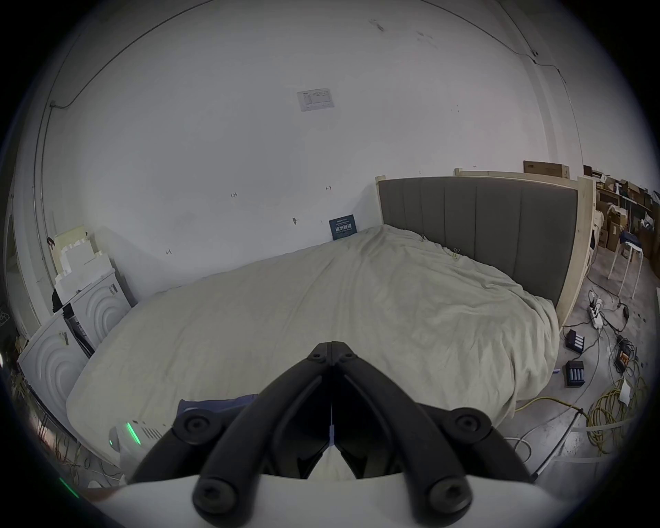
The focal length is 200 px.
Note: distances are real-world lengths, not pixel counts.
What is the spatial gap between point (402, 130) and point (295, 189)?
3.020ft

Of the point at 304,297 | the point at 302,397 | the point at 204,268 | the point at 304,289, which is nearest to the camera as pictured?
the point at 302,397

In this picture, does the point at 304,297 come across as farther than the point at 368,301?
Yes

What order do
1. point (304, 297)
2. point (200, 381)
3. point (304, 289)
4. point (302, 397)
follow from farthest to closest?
1. point (304, 289)
2. point (304, 297)
3. point (200, 381)
4. point (302, 397)

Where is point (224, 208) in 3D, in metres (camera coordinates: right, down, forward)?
(-0.685, -0.366, 1.128)

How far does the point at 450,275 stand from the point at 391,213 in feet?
2.179

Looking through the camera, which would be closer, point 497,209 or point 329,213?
point 497,209

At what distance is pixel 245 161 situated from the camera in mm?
1057

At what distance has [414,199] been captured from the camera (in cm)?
82.0

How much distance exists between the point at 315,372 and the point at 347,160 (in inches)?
52.73

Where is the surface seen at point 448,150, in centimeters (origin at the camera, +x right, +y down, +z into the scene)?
(99.9, -96.0, 127.0)

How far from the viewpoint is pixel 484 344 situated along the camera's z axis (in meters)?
0.303

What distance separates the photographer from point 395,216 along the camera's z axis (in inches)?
41.23

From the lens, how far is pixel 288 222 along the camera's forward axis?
1.254 m

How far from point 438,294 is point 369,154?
1094 mm

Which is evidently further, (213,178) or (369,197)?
(369,197)

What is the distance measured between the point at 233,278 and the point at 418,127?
1686 millimetres

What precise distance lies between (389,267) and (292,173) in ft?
2.886

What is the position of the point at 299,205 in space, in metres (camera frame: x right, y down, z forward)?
(-0.197, -0.388, 1.229)

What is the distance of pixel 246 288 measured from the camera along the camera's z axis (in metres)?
0.851

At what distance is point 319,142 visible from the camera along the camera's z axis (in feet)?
3.646

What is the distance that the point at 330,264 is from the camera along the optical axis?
2.784ft

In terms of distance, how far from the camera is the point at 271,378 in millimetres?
383
